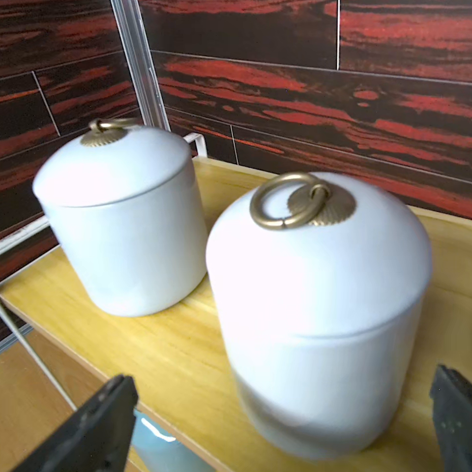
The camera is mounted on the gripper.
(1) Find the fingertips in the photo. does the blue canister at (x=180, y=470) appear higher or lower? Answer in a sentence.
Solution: In the photo, the blue canister at (x=180, y=470) appears lower than the fingertips.
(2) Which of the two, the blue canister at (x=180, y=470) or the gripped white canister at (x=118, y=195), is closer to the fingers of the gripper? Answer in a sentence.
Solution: For the blue canister at (x=180, y=470) versus the gripped white canister at (x=118, y=195), the item nearer the tool tip is the gripped white canister.
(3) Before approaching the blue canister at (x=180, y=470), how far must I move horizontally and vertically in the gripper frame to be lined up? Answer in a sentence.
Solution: To line the gripper up with the blue canister at (x=180, y=470) in its own frame, it should move 7.5 cm left and 19.6 cm down.
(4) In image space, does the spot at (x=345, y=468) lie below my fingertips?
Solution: Yes.
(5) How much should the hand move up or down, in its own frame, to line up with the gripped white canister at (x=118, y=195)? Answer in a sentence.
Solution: The up/down move of the end effector in its own frame that lines it up with the gripped white canister at (x=118, y=195) is 2.5 cm up.
